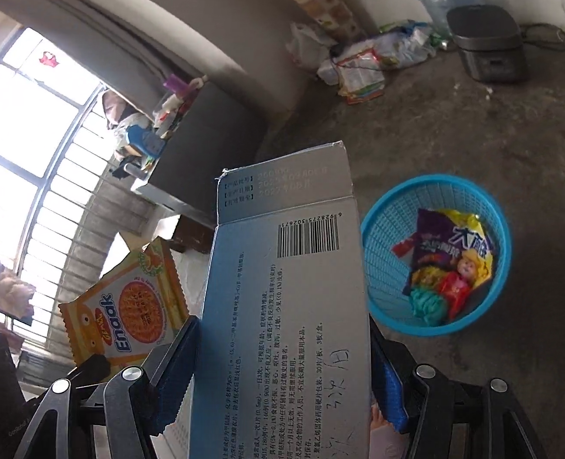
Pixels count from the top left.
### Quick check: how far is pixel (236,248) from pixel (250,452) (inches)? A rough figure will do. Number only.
3

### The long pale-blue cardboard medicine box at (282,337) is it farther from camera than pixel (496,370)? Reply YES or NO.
NO

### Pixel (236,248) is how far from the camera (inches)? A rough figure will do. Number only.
4

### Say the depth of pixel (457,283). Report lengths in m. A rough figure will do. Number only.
0.38

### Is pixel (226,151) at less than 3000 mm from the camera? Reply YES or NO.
YES

